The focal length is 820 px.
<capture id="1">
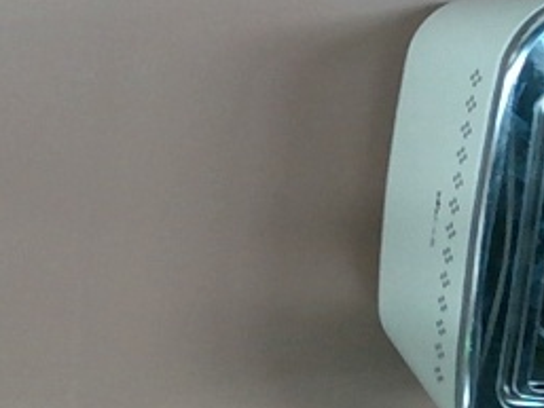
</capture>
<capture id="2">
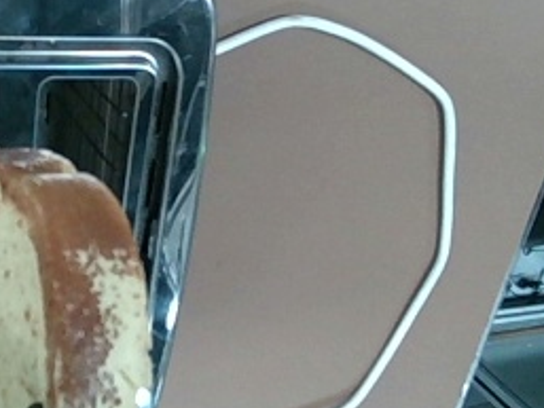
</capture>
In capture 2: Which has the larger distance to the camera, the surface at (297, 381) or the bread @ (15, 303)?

the surface at (297, 381)

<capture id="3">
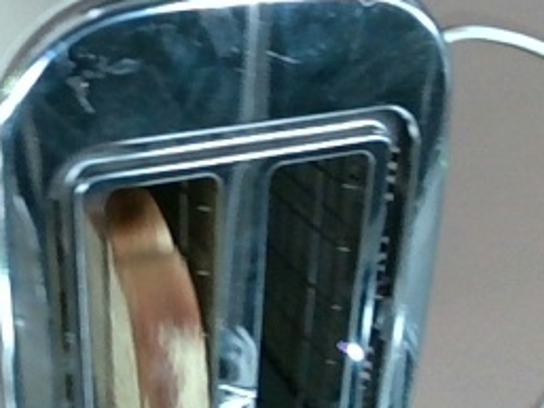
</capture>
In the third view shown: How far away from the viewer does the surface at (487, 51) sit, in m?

~0.510 meters

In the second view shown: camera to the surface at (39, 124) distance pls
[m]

~0.280 meters

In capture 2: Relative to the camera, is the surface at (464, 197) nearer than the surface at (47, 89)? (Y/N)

N

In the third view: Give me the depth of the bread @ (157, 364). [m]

~0.220 meters

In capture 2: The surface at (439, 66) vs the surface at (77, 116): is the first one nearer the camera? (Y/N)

N

